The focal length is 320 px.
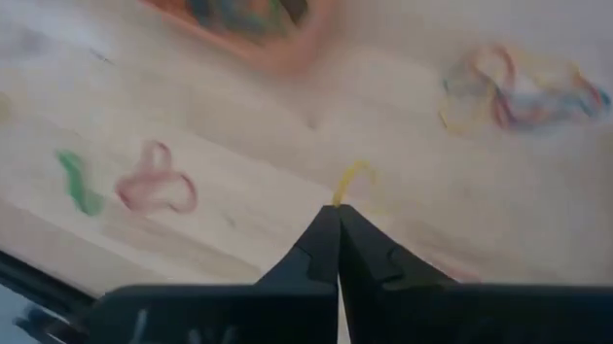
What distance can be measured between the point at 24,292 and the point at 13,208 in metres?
0.091

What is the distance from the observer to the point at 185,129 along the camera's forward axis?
1.060 feet

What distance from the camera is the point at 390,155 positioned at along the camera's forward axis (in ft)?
0.966

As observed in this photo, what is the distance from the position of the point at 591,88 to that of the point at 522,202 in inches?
4.70

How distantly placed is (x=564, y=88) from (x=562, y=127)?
36 mm

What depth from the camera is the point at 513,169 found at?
0.279 meters

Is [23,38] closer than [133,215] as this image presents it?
No

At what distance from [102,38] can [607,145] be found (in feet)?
1.677

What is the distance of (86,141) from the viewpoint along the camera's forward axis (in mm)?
335

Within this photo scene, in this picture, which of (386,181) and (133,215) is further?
(133,215)

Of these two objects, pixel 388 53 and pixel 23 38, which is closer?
pixel 388 53

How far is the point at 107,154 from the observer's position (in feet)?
1.082

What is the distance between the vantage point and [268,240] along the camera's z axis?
298mm

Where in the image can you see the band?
(348, 180)

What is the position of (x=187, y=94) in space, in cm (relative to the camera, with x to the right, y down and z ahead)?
(-12.4, -8.1, 32.8)

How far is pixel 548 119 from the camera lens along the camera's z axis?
28.1 centimetres

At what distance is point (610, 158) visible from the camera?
0.270 m

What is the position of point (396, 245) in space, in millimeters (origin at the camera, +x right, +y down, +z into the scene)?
(21, 17, 75)
